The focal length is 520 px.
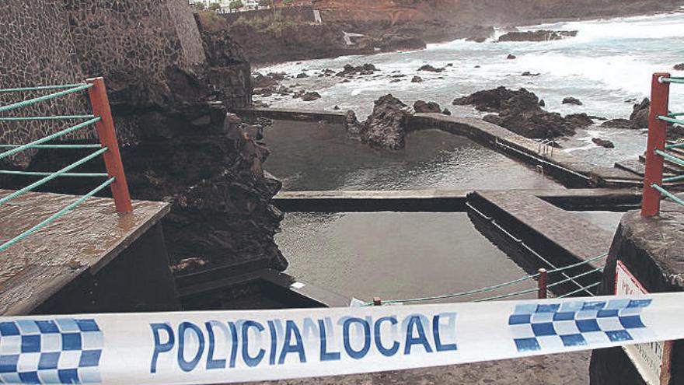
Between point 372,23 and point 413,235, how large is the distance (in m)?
60.0

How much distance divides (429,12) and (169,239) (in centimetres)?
6835

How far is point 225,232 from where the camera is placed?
7004 millimetres

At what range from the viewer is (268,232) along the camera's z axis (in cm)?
734

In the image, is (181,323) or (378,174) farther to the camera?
(378,174)

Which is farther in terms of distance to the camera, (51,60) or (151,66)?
(151,66)

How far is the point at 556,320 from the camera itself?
6.69ft

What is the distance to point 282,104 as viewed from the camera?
24953 mm

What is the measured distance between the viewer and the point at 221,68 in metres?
19.9

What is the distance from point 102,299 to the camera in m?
2.75

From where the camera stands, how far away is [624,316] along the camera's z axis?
6.77 feet

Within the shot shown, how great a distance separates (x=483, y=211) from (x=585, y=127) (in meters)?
10.3

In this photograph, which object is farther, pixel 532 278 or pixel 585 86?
pixel 585 86

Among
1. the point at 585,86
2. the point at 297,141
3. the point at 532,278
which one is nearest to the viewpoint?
the point at 532,278

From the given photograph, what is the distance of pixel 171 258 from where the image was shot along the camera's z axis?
21.9ft

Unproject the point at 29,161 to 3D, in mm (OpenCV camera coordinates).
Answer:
(-3723, -370, 6172)

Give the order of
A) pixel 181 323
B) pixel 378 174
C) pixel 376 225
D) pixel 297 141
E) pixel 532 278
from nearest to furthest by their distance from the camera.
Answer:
pixel 181 323
pixel 532 278
pixel 376 225
pixel 378 174
pixel 297 141

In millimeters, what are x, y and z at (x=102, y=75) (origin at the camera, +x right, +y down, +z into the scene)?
(-4021, -1975, 8727)

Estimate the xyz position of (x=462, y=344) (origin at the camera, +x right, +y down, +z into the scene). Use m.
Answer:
(0.47, 0.59, 2.03)

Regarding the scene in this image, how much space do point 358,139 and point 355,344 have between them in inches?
537

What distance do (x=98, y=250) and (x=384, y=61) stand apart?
145 ft

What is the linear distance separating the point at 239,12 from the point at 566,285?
187 feet

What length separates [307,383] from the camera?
395 cm
